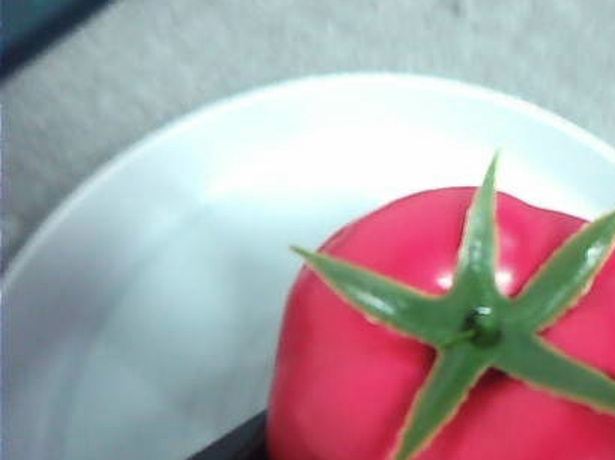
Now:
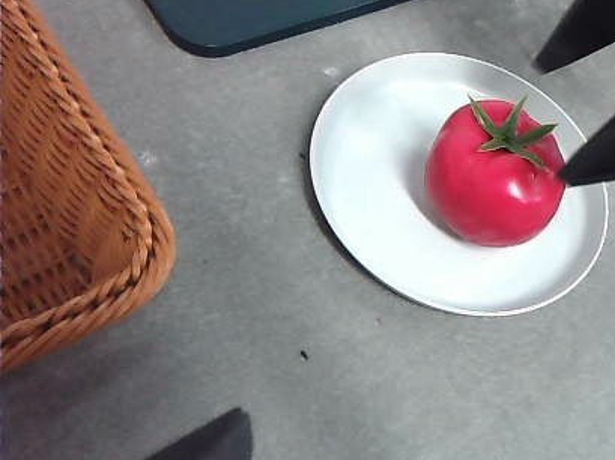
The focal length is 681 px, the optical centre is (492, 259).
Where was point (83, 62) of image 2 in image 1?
out of view
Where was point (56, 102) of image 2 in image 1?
out of view
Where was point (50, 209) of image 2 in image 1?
out of view
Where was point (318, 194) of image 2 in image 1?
out of view
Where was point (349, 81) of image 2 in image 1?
[30, 260]
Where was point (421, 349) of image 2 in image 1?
out of view
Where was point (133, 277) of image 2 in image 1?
out of view
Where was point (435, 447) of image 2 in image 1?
out of view
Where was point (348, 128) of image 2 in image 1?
[66, 388]
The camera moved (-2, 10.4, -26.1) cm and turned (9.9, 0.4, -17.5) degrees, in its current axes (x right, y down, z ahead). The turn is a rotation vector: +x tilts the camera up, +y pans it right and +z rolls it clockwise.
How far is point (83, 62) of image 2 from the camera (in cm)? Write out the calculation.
Same point in image 1: out of view, so can't triangulate
Depth by eye ≈ 38.0 cm
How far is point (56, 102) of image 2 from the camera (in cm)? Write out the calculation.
Same point in image 1: out of view, so can't triangulate
Depth by eye ≈ 29.9 cm
